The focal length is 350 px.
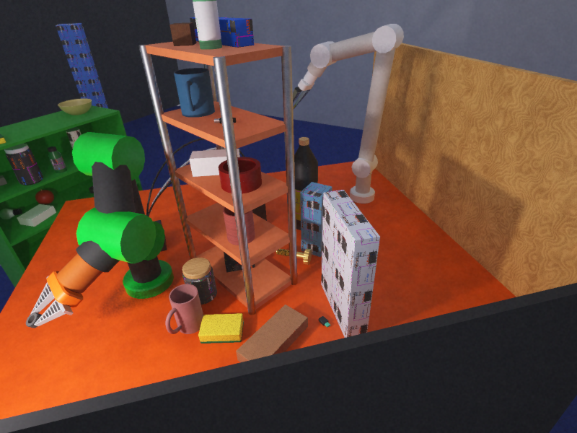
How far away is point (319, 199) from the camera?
0.963m

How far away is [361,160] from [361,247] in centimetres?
64.5

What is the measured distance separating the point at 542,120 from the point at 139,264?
3.332 ft

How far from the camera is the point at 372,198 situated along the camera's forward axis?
4.361 ft

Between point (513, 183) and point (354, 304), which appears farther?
point (513, 183)

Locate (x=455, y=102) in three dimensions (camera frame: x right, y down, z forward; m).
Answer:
(0.486, -0.331, 1.015)

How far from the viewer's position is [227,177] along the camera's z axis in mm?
771

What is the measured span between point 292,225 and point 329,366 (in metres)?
0.413

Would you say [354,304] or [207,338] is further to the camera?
[207,338]

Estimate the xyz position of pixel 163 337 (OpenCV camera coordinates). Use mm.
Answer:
(-301, 291, 839)

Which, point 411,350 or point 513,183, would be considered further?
point 513,183

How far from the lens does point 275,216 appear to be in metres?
1.277

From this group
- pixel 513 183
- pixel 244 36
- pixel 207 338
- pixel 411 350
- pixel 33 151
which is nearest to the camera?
pixel 411 350

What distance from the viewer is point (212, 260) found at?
1054 millimetres

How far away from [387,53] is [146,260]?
0.915m

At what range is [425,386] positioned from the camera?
606 mm

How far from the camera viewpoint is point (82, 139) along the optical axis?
0.767 m

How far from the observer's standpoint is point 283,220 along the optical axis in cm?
125.1

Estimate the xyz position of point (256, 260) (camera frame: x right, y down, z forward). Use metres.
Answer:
(-0.077, 0.106, 0.831)

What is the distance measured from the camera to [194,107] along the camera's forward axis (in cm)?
76.6

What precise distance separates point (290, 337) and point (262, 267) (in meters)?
0.271

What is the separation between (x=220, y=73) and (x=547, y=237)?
2.587 ft

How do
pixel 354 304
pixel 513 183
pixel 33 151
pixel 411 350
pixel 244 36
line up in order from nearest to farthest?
pixel 411 350 → pixel 244 36 → pixel 354 304 → pixel 513 183 → pixel 33 151
